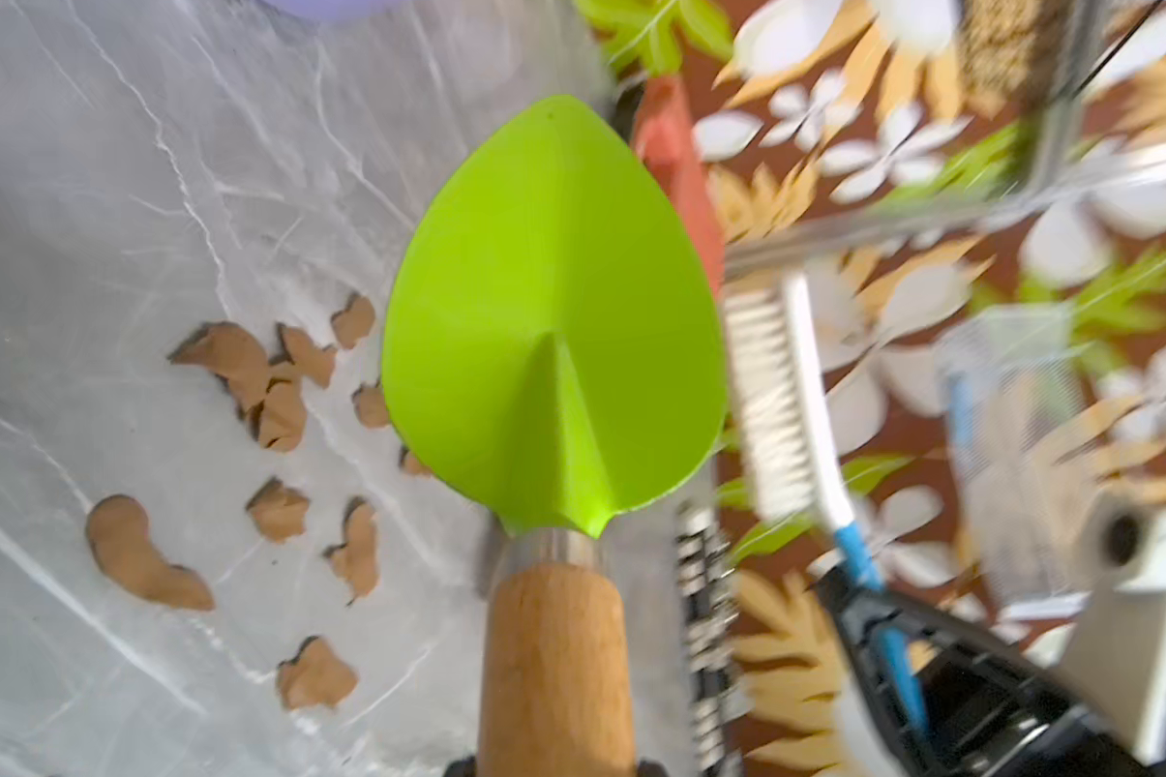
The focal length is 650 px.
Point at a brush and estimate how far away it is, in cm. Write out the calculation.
Position in the image: (790, 456)
Edge pixels: (743, 454), (831, 432)
Span in the image = sqrt((831 - 743)**2 + (454 - 432)**2) = 91 px
Physical span ~ 3.1 cm
Depth = focal length * physical span / span in the image = 650 * 3.1 / 91 = 22.1 cm
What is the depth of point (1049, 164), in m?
0.71
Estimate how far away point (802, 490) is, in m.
0.24
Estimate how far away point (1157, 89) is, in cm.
65.1
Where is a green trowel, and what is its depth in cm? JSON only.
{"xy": [551, 351], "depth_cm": 13.1}
